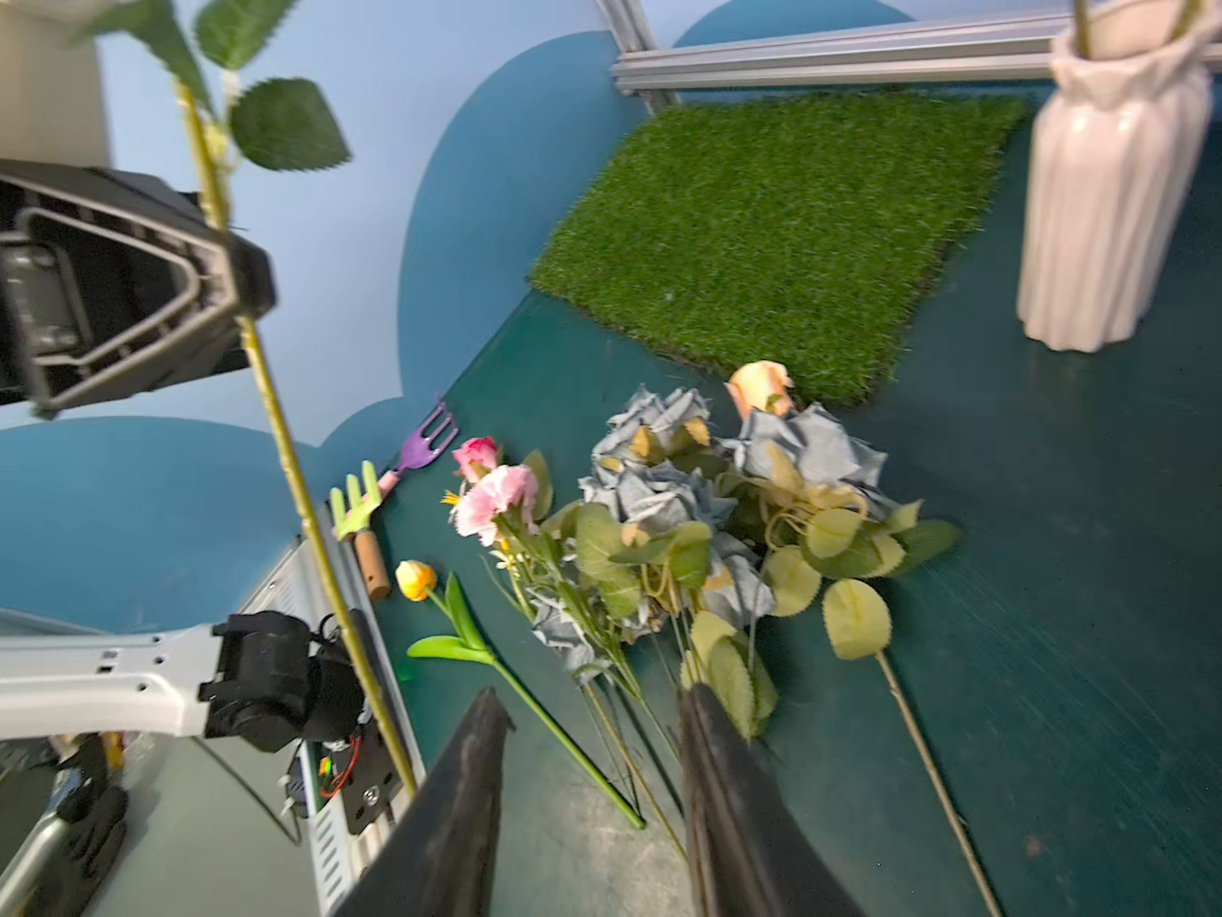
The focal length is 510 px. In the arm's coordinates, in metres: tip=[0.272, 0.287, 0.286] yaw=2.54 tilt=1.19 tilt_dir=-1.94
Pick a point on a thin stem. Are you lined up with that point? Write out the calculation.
Thin stem: at (955, 819)
Where the gripper would land if lowered vertically: (839, 821)
Gap right in the picture ≈ 0.055 m
Gap up in the picture ≈ -0.001 m
Picture right, in the arm's axes = (cos(yaw), sin(yaw)) = (cos(2.54), sin(2.54)) = (-0.824, 0.566)
Picture up, in the arm's axes = (-sin(yaw), cos(yaw)) = (-0.566, -0.824)
Move = gap right × picture right + gap up × picture up = 0.055 × (-0.824, 0.566) + (-0.001) × (-0.566, -0.824) = (-0.045, 0.032) m
Target = tip + move = (0.272, 0.287) + (-0.045, 0.032) = (0.227, 0.319) m
Distance to move = √((-0.045)² + 0.032²) = 0.055 m
Lined up (within 0.02 m)? 0.055 ≥ 0.02, so no
